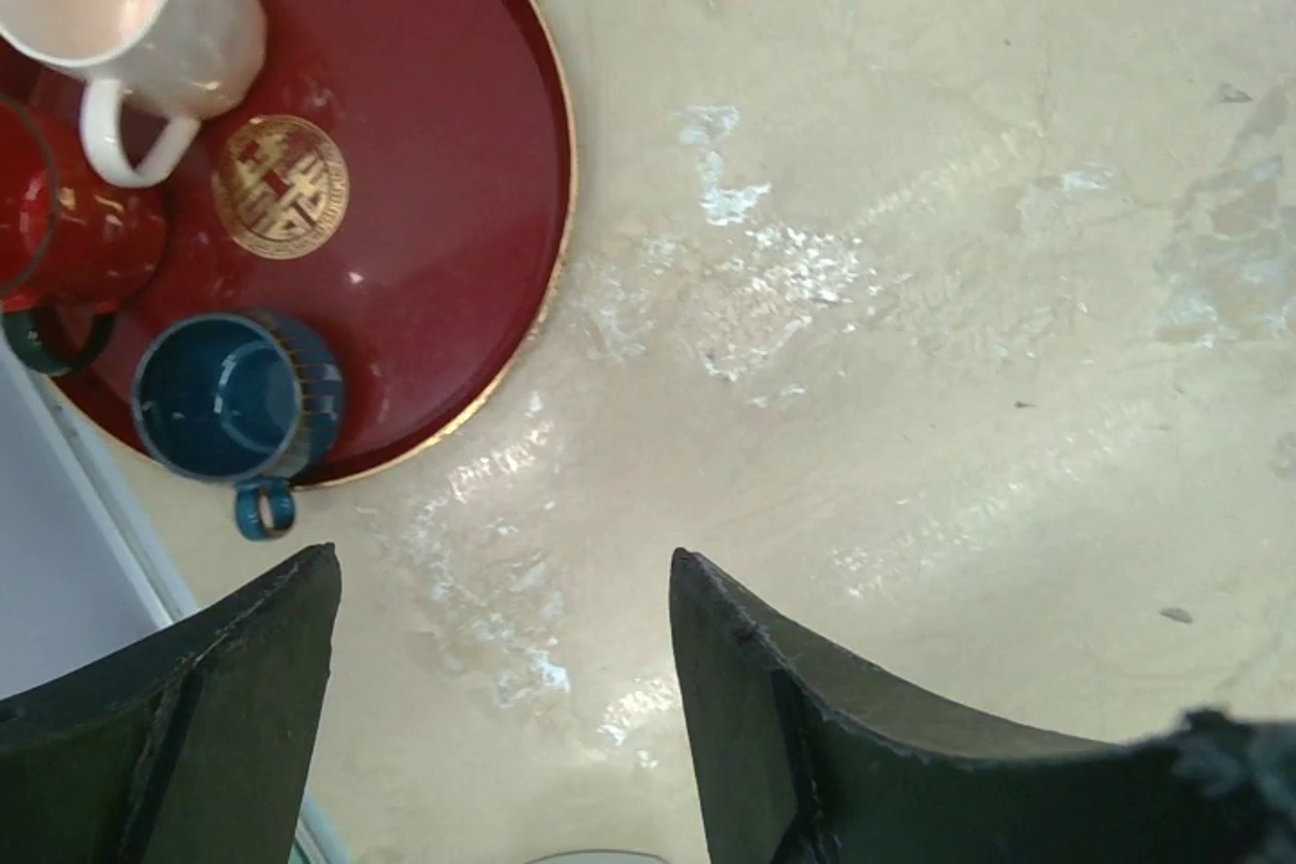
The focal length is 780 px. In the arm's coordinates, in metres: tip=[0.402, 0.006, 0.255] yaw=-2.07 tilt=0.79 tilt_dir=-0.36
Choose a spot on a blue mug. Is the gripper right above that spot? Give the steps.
Blue mug: pixel (238, 395)
Spot straight below the gripper: (591, 458)
Offset right in the picture ≈ -0.178 m
Offset up in the picture ≈ 0.032 m
Picture right, in the arm's axes = (cos(yaw), sin(yaw)) = (cos(-2.07), sin(-2.07)) = (-0.479, -0.878)
Picture up, in the arm's axes = (-sin(yaw), cos(yaw)) = (0.878, -0.479)
Move = offset right × picture right + offset up × picture up = -0.178 × (-0.479, -0.878) + 0.032 × (0.878, -0.479) = (0.113, 0.141) m
New position = tip + move = (0.402, 0.006) + (0.113, 0.141) = (0.515, 0.147) m
Distance to move = √(0.113² + 0.141²) = 0.181 m
Lined up (within 0.02 m)? 0.181 ≥ 0.02, so no
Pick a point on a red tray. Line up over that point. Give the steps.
Red tray: pixel (413, 261)
Spot straight below the gripper: (591, 458)
Offset right in the picture ≈ -0.087 m
Offset up in the picture ≈ 0.097 m
Picture right, in the arm's axes = (cos(yaw), sin(yaw)) = (cos(-2.07), sin(-2.07)) = (-0.479, -0.878)
Picture up, in the arm's axes = (-sin(yaw), cos(yaw)) = (0.878, -0.479)
Move = offset right × picture right + offset up × picture up = -0.087 × (-0.479, -0.878) + 0.097 × (0.878, -0.479) = (0.127, 0.030) m
New position = tip + move = (0.402, 0.006) + (0.127, 0.030) = (0.529, 0.036) m
Distance to move = √(0.127² + 0.030²) = 0.130 m
Lined up already (within 0.02 m)? 0.130 ≥ 0.02, so no
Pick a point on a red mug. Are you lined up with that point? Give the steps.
Red mug: pixel (6, 225)
Spot straight below the gripper: (591, 458)
Offset right in the picture ≈ -0.277 m
Offset up in the picture ≈ 0.112 m
Picture right, in the arm's axes = (cos(yaw), sin(yaw)) = (cos(-2.07), sin(-2.07)) = (-0.479, -0.878)
Picture up, in the arm's axes = (-sin(yaw), cos(yaw)) = (0.878, -0.479)
Move = offset right × picture right + offset up × picture up = -0.277 × (-0.479, -0.878) + 0.112 × (0.878, -0.479) = (0.231, 0.190) m
New position = tip + move = (0.402, 0.006) + (0.231, 0.190) = (0.633, 0.196) m
Distance to move = √(0.231² + 0.190²) = 0.299 m
Lined up (within 0.02 m)? 0.299 ≥ 0.02, so no
